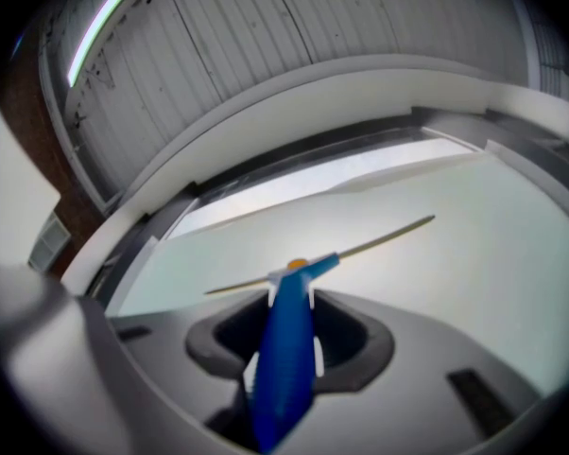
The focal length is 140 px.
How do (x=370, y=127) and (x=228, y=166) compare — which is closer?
(x=370, y=127)

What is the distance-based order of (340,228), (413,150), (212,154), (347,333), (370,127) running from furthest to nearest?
(212,154) > (370,127) > (413,150) > (340,228) > (347,333)

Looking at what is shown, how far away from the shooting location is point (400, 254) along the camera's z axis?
18.1 cm

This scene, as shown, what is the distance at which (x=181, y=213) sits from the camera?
2.774 ft

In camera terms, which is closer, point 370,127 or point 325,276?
point 325,276

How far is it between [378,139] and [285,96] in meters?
0.59

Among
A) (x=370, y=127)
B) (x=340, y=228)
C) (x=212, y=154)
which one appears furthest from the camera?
(x=212, y=154)

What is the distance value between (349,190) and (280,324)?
34.5 cm

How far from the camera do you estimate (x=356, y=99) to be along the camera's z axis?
574mm

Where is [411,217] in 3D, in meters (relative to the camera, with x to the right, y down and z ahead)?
(0.242, -0.018, 0.214)

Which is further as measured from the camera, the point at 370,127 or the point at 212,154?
the point at 212,154

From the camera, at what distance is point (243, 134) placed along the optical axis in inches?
30.26

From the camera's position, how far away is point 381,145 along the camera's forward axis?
655 millimetres

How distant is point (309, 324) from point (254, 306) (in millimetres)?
42

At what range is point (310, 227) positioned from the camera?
304mm

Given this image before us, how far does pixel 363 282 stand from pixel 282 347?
0.16 m

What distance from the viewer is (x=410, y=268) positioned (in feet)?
0.53

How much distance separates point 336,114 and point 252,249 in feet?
2.80

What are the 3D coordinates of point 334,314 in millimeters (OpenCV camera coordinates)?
(31, 55, 79)

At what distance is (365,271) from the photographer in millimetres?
192

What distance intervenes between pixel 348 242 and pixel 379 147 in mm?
782

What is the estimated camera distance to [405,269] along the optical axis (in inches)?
6.48

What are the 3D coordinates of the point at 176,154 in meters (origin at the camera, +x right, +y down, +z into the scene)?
(-0.822, -0.540, 0.848)
